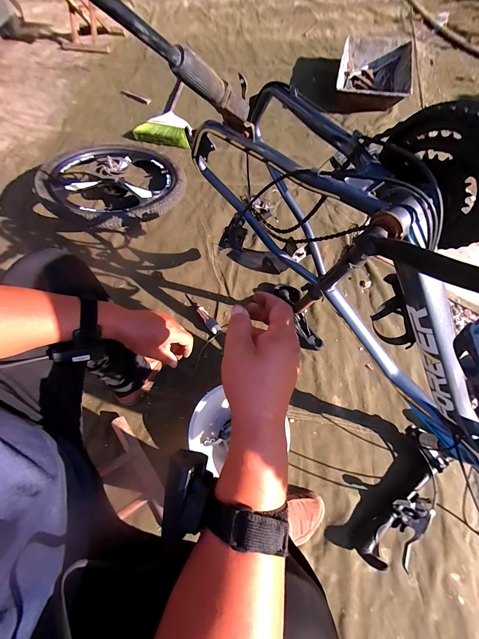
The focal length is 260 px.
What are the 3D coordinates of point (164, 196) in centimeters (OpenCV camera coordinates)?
(-28.1, -45.9, 98.5)

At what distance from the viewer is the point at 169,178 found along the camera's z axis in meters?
1.05

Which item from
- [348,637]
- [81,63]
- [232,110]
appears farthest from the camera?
[81,63]

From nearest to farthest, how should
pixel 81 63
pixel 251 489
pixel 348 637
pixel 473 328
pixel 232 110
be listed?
pixel 473 328 → pixel 251 489 → pixel 232 110 → pixel 348 637 → pixel 81 63

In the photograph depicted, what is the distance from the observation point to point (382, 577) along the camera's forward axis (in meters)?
0.59

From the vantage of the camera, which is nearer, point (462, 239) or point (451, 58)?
point (462, 239)

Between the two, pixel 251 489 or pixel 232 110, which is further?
pixel 232 110

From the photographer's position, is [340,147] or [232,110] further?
[340,147]

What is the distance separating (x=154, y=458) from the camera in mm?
712

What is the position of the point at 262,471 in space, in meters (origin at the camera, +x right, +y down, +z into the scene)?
(0.018, 0.119, 0.205)

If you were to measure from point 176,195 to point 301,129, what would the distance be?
0.58 m

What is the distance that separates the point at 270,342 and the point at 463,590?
80.8 cm

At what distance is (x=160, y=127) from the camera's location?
118.1cm

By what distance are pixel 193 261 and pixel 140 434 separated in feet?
1.96

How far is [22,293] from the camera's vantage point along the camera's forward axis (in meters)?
0.35

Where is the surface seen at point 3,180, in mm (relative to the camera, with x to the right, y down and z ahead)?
(-1095, -648, 1223)

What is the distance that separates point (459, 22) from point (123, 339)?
2110 mm

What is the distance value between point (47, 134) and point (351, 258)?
1.79m

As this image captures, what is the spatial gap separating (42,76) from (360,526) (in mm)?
2827

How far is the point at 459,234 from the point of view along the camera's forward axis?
0.33 metres

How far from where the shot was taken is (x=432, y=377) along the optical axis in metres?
0.45

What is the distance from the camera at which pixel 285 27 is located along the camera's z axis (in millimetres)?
1303

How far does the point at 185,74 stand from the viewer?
0.819ft
